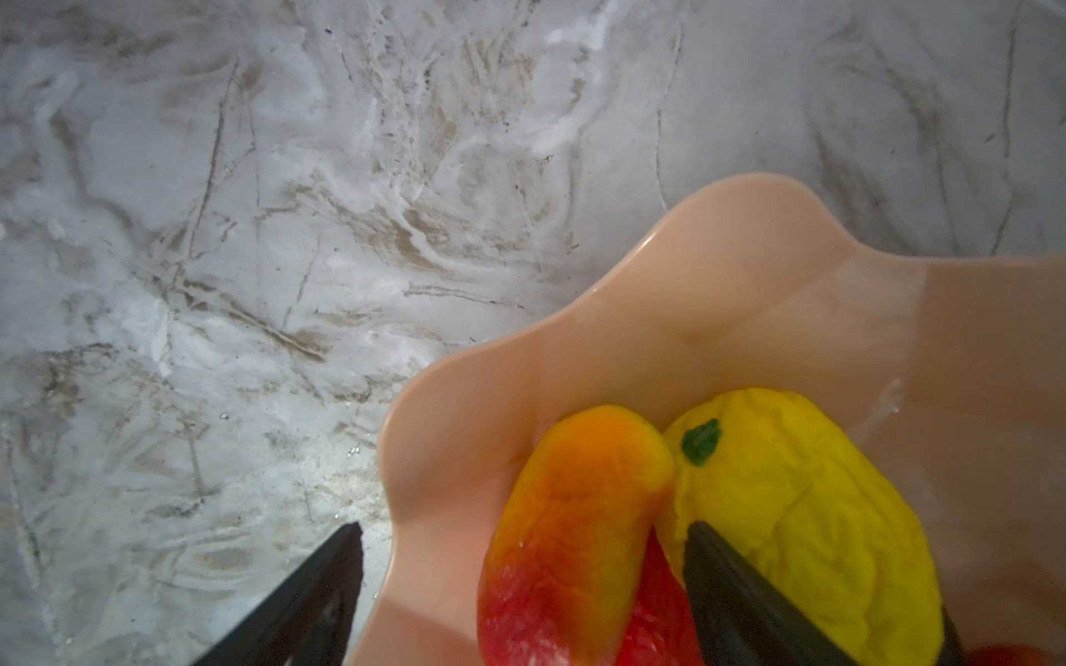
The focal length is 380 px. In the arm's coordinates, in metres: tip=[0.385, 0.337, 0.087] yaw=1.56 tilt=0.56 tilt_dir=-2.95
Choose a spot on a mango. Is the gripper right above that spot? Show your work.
Mango: pixel (560, 570)
Going straight down, the gripper lands at: (521, 534)
Offset right in the image ≈ 0.011 m
Offset up in the image ≈ -0.005 m
Image right, in the arm's axes = (cos(yaw), sin(yaw)) = (cos(1.56), sin(1.56)) = (0.011, 1.000)
Image up, in the arm's axes = (-sin(yaw), cos(yaw)) = (-1.000, 0.011)
Move = offset right × image right + offset up × image up = 0.011 × (0.011, 1.000) + (-0.005) × (-1.000, 0.011) = (0.005, 0.011) m
New position = tip + move = (0.385, 0.337) + (0.005, 0.011) = (0.390, 0.348) m
Length of the move = √(0.005² + 0.011²) = 0.012 m
Lined up (within 0.02 m)? 0.012 < 0.02, so yes
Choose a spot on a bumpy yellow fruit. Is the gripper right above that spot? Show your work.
Bumpy yellow fruit: pixel (786, 489)
Going straight down, the gripper lands at: (521, 534)
Offset right in the image ≈ 0.065 m
Offset up in the image ≈ 0.015 m
Image right, in the arm's axes = (cos(yaw), sin(yaw)) = (cos(1.56), sin(1.56)) = (0.011, 1.000)
Image up, in the arm's axes = (-sin(yaw), cos(yaw)) = (-1.000, 0.011)
Move = offset right × image right + offset up × image up = 0.065 × (0.011, 1.000) + 0.015 × (-1.000, 0.011) = (-0.014, 0.065) m
New position = tip + move = (0.385, 0.337) + (-0.014, 0.065) = (0.371, 0.402) m
Length of the move = √((-0.014)² + 0.065²) = 0.066 m
Lined up (within 0.02 m)? 0.066 ≥ 0.02, so no
